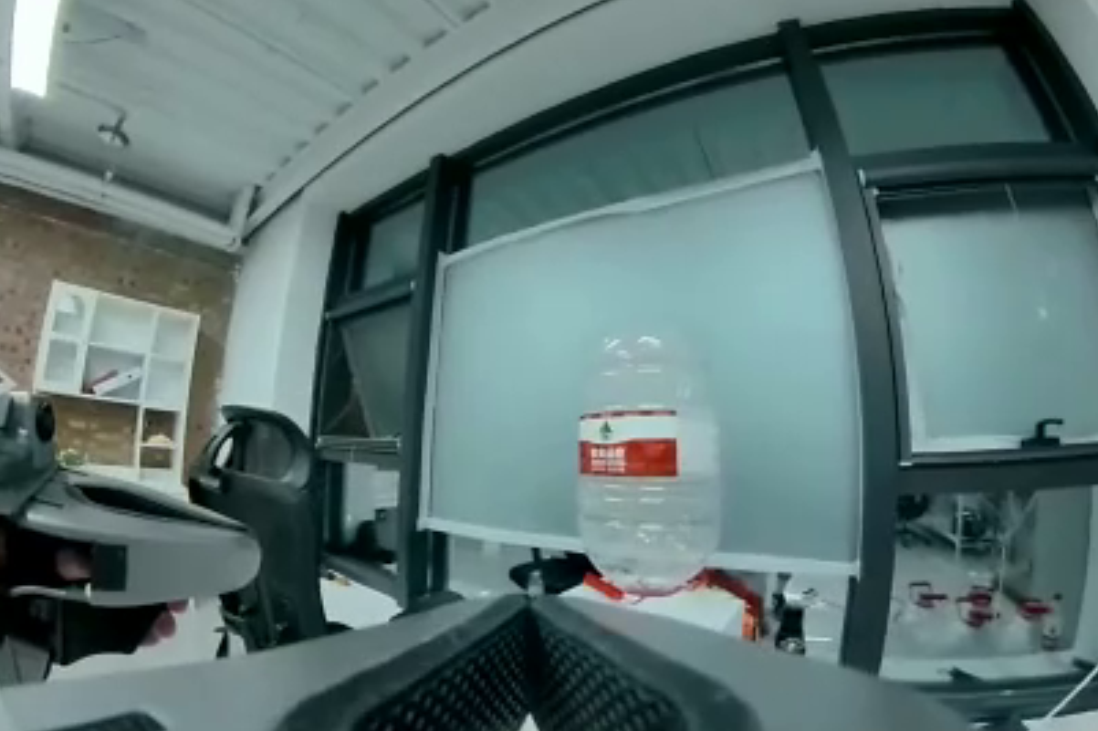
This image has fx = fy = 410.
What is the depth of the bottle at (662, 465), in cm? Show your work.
Actual size ≈ 21.7 cm
Endpoints: (579, 465), (718, 465)
Size in pixels = 718 − 579 = 139 px
Distance = focal length × actual size / size in pixels = 410 × 21.7 / 139 = 64.0 cm
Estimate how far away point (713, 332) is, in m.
1.147
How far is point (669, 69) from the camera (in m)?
1.296
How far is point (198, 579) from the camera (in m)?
0.127
